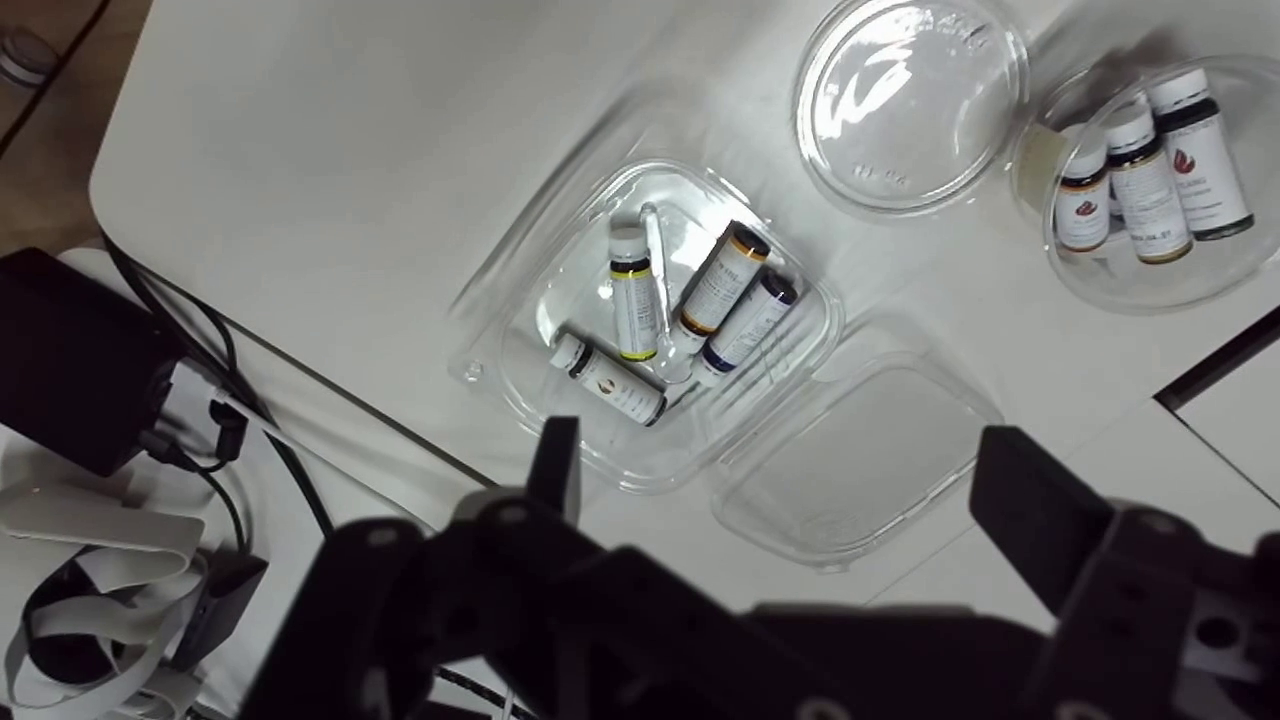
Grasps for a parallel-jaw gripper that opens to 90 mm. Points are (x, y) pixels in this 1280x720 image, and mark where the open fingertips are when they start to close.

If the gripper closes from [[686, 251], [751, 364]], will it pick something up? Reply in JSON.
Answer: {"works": true}

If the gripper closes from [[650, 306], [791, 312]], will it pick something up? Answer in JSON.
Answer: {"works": false, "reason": "blocked"}

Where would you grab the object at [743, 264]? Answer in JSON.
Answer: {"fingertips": [[675, 276], [775, 338]]}

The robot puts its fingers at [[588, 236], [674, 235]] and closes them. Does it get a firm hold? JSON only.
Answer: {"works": true}

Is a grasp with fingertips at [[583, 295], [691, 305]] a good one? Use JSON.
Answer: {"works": false, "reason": "blocked"}

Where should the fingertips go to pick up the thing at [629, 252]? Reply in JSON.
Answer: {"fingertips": [[597, 293], [675, 290]]}

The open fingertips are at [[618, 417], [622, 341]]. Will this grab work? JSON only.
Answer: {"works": false, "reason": "blocked"}

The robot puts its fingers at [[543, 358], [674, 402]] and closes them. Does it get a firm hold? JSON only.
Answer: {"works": true}

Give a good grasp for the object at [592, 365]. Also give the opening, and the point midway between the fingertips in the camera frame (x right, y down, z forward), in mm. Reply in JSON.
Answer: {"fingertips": [[550, 341], [670, 407]], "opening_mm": 90, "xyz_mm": [-21, 7, 474]}

